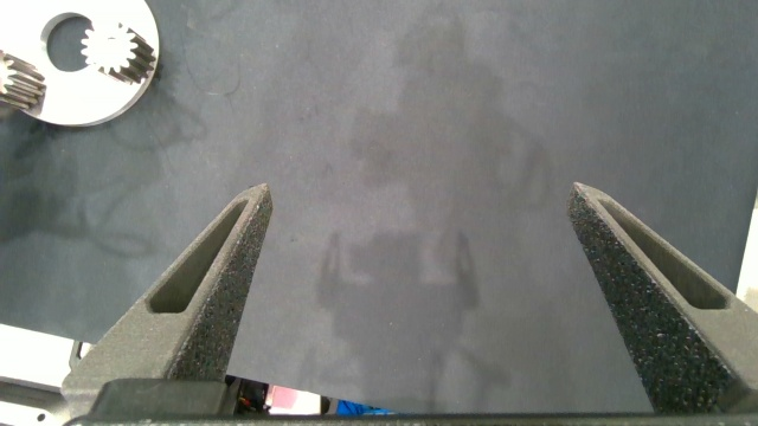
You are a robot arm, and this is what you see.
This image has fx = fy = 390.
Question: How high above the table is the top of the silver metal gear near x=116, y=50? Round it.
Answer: It reaches 4 centimeters.

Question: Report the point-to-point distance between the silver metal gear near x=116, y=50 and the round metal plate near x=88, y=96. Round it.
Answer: About 6 centimeters.

